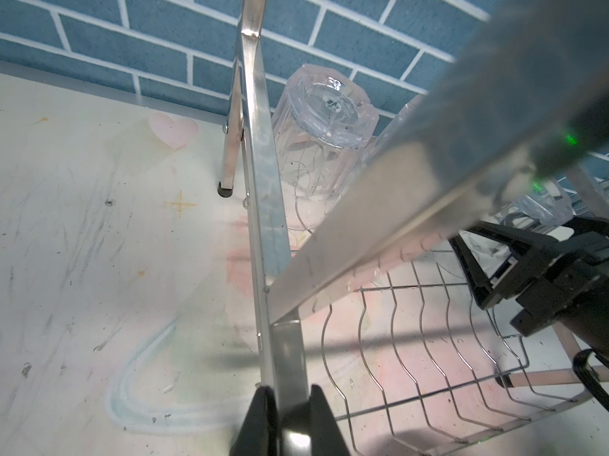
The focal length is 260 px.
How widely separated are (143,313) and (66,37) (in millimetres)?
282

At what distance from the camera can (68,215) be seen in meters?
0.211

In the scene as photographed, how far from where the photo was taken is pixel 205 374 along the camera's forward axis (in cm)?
19.6

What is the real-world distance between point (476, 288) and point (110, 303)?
0.981ft

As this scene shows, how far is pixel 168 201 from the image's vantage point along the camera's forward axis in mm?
252

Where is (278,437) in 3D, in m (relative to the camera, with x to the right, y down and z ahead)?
(-0.007, 0.053, 0.065)

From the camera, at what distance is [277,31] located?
28.5 cm

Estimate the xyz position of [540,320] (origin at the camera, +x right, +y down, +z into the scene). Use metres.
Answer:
(0.160, 0.060, 0.182)

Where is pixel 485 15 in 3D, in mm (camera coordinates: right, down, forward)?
(185, -204, 298)

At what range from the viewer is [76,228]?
20.9 centimetres

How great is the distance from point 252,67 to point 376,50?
0.225 m

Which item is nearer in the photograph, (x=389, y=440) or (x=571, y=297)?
(x=571, y=297)

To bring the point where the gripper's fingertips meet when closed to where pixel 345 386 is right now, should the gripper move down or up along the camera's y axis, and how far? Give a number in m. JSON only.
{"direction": "down", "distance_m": 0.081}

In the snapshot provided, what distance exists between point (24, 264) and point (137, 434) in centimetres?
15.1

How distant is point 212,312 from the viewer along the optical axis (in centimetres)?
21.9

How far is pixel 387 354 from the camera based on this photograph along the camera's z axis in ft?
0.858

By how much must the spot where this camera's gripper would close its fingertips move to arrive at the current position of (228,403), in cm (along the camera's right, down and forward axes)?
(-5.4, 7.4, 10.3)

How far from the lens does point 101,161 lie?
0.245 meters

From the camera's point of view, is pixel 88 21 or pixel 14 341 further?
pixel 88 21

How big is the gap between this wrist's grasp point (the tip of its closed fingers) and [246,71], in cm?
14.9

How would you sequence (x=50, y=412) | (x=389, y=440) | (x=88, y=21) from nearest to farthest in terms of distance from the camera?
(x=50, y=412)
(x=389, y=440)
(x=88, y=21)

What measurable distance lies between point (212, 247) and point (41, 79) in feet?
0.843

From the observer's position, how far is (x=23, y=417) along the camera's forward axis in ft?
0.476

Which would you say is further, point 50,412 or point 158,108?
point 158,108

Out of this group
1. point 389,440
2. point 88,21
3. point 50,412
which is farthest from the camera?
point 88,21

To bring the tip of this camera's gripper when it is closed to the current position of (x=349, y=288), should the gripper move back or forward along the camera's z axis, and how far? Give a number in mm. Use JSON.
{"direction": "back", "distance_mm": 26}

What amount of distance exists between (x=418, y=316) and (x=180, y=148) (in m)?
0.324
